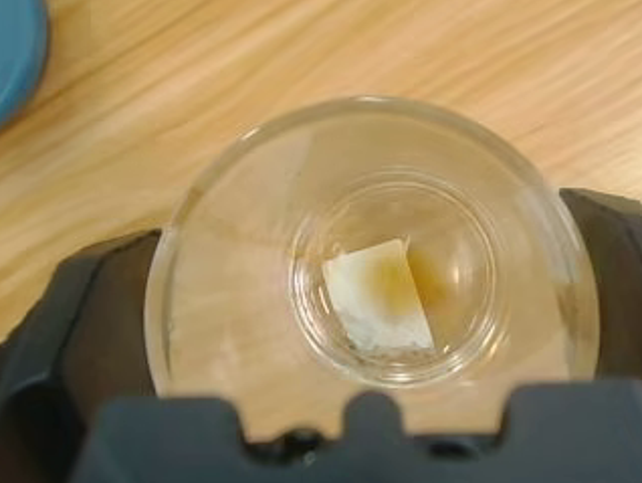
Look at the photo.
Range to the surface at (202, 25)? 0.183 metres
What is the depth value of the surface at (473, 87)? 0.167 metres
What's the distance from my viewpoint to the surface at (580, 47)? 0.161 metres
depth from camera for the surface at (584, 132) 0.162 metres
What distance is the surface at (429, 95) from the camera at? 0.170 metres
